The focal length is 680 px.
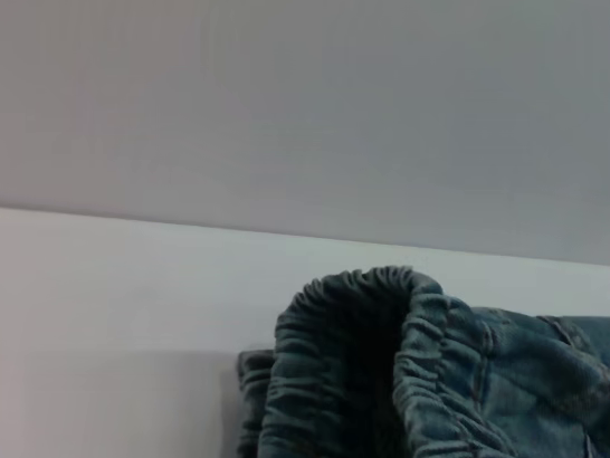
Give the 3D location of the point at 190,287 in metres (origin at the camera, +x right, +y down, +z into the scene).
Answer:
(-0.052, 0.027, 0.311)

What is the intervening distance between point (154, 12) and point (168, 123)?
5.0 cm

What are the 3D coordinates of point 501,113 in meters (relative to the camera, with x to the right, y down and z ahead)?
(0.098, -0.058, 0.343)

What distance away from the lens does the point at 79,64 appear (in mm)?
271

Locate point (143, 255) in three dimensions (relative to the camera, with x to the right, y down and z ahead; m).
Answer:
(-0.075, 0.012, 0.317)

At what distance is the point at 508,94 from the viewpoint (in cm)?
33.7

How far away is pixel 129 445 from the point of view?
0.770 ft

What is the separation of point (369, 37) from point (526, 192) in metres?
0.150

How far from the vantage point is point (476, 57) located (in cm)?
31.6

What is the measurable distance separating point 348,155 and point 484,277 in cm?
12.4

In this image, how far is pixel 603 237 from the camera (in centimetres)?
43.8

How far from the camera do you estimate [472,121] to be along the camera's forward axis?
342 mm

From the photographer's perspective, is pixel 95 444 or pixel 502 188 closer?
pixel 95 444

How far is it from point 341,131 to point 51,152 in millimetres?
129

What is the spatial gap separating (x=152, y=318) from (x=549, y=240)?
258 millimetres

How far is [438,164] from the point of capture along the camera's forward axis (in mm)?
356

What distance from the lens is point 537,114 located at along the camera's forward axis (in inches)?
13.81

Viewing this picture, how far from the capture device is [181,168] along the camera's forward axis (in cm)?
31.7

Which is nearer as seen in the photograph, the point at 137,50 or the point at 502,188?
the point at 137,50

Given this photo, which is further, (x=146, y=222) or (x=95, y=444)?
(x=146, y=222)

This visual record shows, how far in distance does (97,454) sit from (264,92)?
0.161 metres
